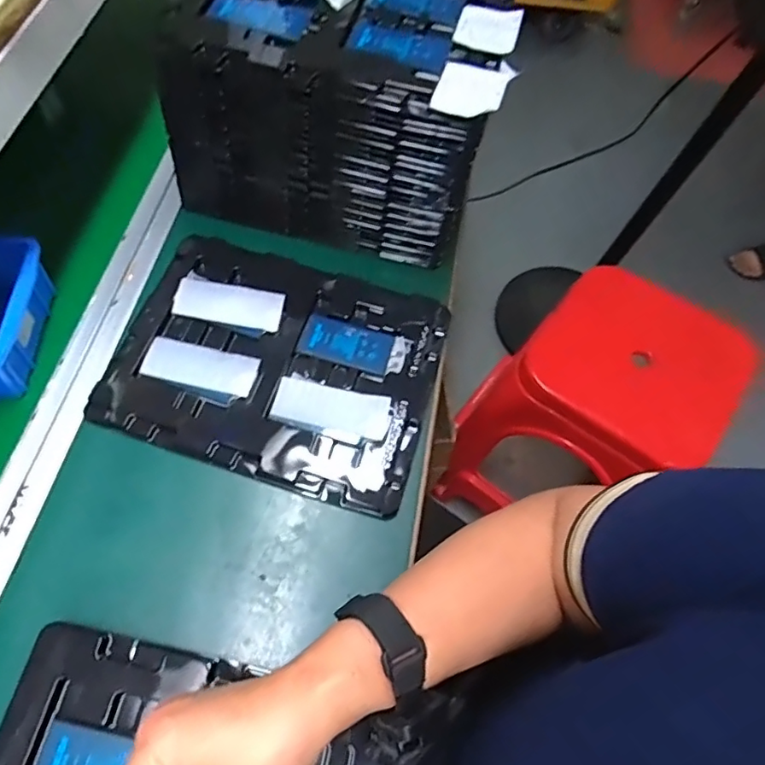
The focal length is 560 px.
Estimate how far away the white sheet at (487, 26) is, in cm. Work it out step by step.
Endpoints: (456, 23), (518, 34)
True size ≈ 5.4 cm
Apparent size = √((518 − 456)² + (34 − 23)²) = 63 px
Depth = focal length × true size / apparent size = 560 × 5.4 / 63 = 48.0 cm
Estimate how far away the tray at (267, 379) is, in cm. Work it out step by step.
Endpoints: (132, 324), (425, 416)
True size ≈ 28.0 cm
Apparent size = √((425 − 132)² + (416 − 324)²) = 307 px
Depth = focal length × true size / apparent size = 560 × 28.0 / 307 = 51.1 cm
